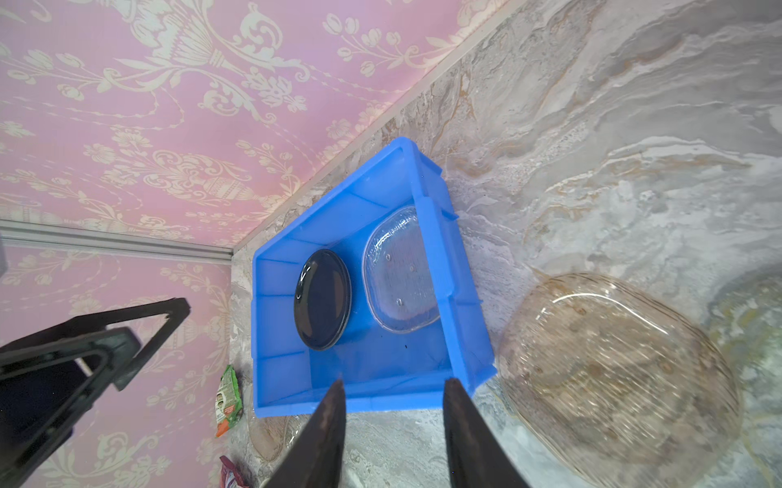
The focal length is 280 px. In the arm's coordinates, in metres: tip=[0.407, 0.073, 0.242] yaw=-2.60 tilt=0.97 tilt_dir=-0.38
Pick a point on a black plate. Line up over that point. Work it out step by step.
Black plate: at (321, 300)
Spot straight below the gripper: (547, 342)
Error right in the image ~ -0.331 m
Error up in the image ~ 0.045 m
Image right, in the arm's axes = (cos(yaw), sin(yaw)) = (cos(-2.60), sin(-2.60)) = (-0.857, -0.516)
Image up, in the arm's axes = (-sin(yaw), cos(yaw)) = (0.516, -0.857)
Move = error right * image right + error up * image up = -0.331 * (-0.857, -0.516) + 0.045 * (0.516, -0.857) = (0.307, 0.132) m
Goal = tip + move = (0.407, 0.073) + (0.307, 0.132) = (0.714, 0.205) m
Distance to move = sqrt(0.307**2 + 0.132**2) = 0.334 m
Lined up before moving (within 0.02 m)? 0.334 >= 0.02, so no
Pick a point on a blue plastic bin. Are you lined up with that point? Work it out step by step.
Blue plastic bin: at (395, 370)
Spot straight below the gripper: (547, 342)
Error right in the image ~ -0.187 m
Error up in the image ~ -0.044 m
Image right, in the arm's axes = (cos(yaw), sin(yaw)) = (cos(-2.60), sin(-2.60)) = (-0.857, -0.516)
Image up, in the arm's axes = (-sin(yaw), cos(yaw)) = (0.516, -0.857)
Move = error right * image right + error up * image up = -0.187 * (-0.857, -0.516) + (-0.044) * (0.516, -0.857) = (0.138, 0.134) m
Goal = tip + move = (0.407, 0.073) + (0.138, 0.134) = (0.545, 0.207) m
Distance to move = sqrt(0.138**2 + 0.134**2) = 0.192 m
Lined up (within 0.02 m)? 0.192 >= 0.02, so no
